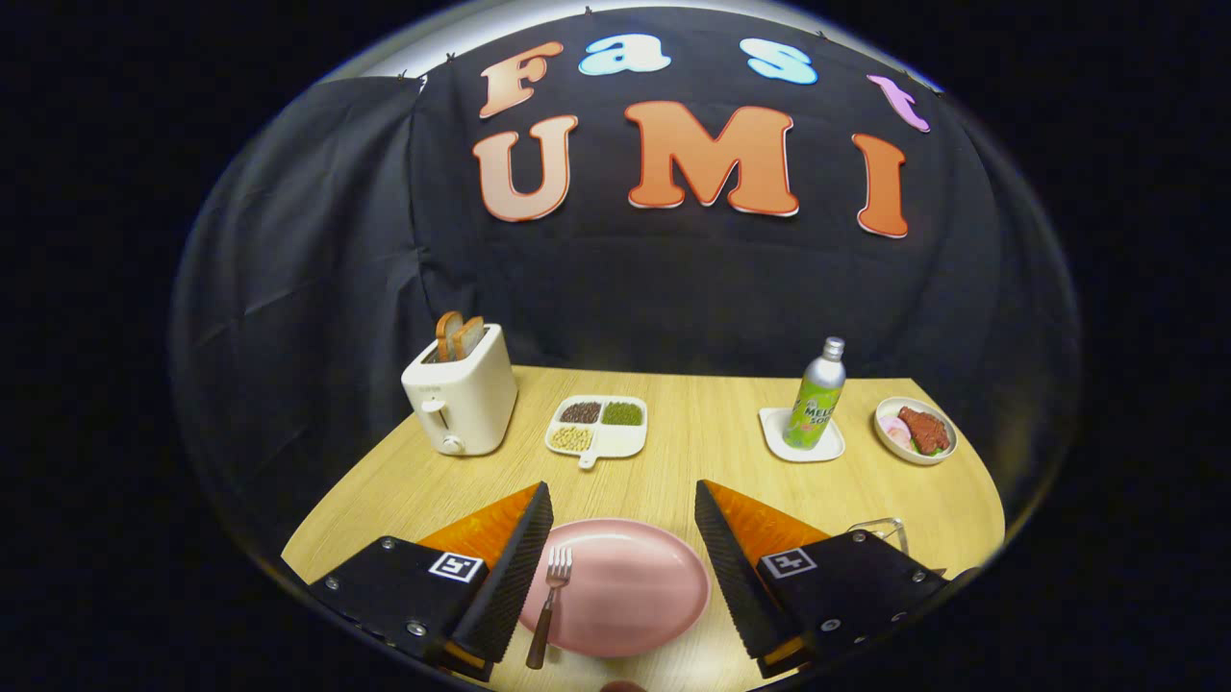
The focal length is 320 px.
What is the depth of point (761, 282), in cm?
58.9
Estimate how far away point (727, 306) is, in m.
0.64
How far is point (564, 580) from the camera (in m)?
0.24
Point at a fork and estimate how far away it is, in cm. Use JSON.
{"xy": [562, 554], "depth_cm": 27.5}
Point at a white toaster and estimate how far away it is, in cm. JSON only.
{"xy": [459, 390], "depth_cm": 37.4}
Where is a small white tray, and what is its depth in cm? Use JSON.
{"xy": [617, 440], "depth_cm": 45.9}
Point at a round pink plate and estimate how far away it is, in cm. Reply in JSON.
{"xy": [639, 589], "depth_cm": 23.3}
